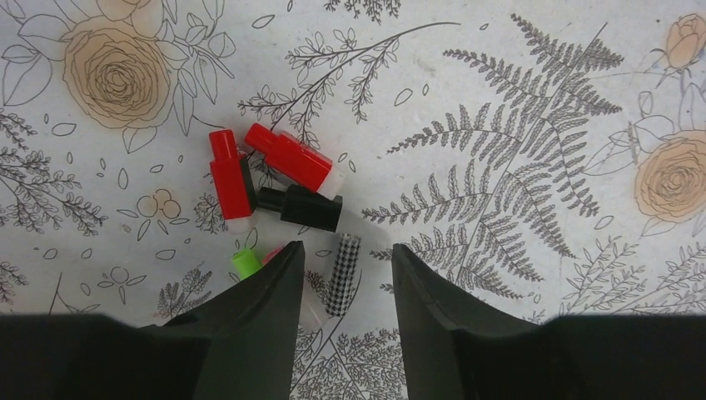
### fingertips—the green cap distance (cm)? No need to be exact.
about 4 cm

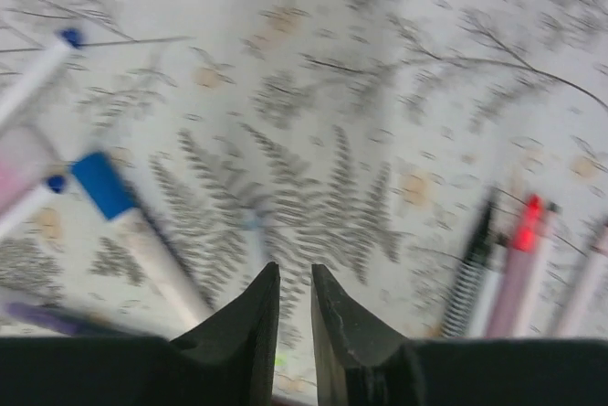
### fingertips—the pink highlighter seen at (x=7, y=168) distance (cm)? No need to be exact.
about 14 cm

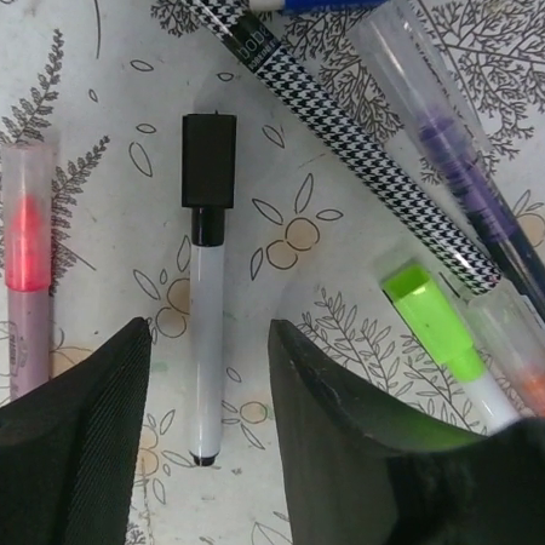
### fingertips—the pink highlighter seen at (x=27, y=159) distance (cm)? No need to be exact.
about 7 cm

